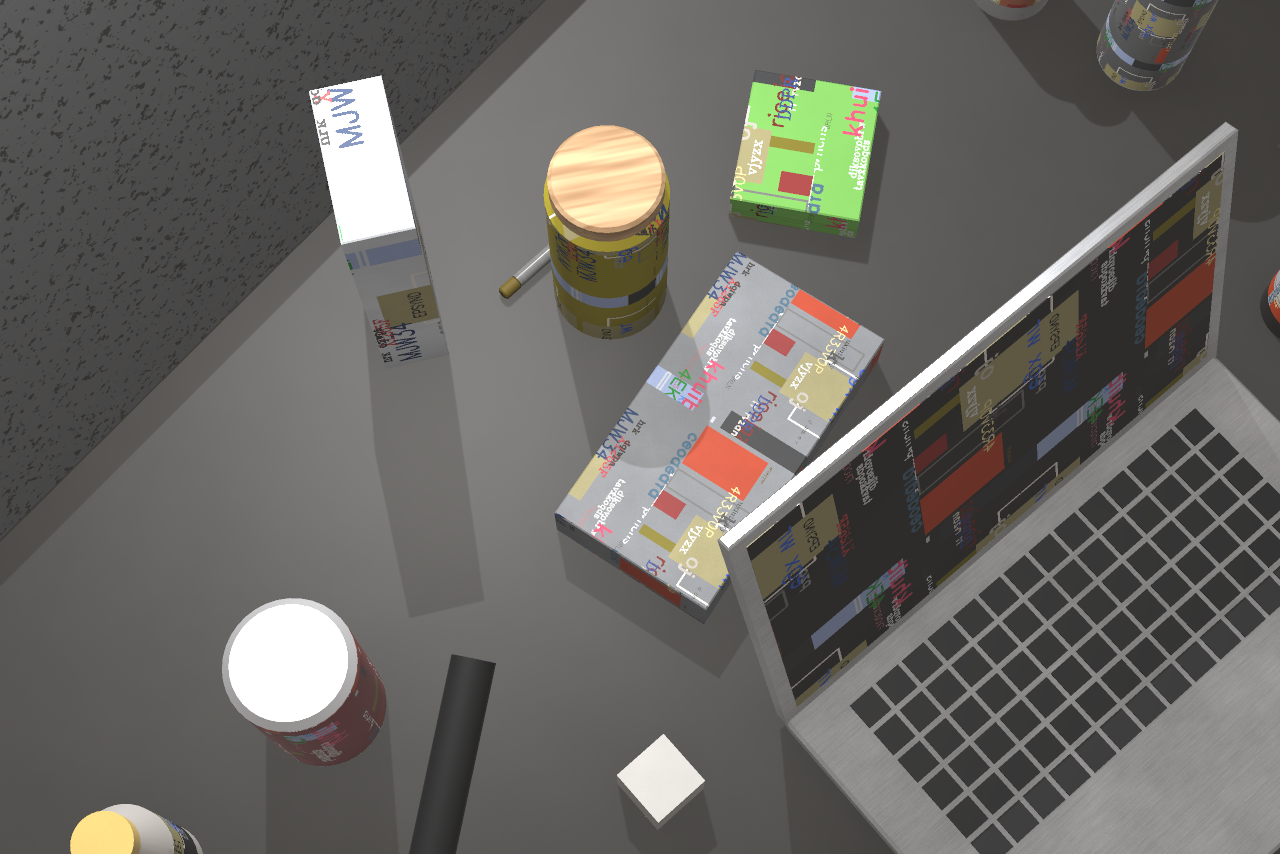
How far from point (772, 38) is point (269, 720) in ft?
1.720

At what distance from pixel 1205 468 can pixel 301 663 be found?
0.511 meters

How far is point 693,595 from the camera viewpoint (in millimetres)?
1035

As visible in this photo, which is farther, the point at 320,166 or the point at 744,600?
the point at 320,166

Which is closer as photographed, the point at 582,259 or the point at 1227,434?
the point at 582,259

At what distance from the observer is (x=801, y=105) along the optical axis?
1.139 meters

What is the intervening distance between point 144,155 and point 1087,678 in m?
0.803

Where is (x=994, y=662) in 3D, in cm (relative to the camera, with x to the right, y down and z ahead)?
(19.2, 12.8, 104.8)

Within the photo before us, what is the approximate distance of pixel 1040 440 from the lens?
40.06 inches

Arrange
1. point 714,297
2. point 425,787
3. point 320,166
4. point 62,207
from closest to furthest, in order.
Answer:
1. point 425,787
2. point 714,297
3. point 62,207
4. point 320,166

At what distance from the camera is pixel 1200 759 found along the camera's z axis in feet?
3.384

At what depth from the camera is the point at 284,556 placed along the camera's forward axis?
1.079m

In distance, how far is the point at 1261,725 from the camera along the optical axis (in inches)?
40.84

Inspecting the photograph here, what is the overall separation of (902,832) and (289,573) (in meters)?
0.364

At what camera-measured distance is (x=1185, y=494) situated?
42.39 inches

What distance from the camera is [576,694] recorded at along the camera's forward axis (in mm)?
1055

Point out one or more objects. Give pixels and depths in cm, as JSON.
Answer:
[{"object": "box", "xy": [805, 153], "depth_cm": 112.9}]

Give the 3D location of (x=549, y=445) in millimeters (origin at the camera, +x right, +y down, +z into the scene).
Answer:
(-52, 11, 1099)
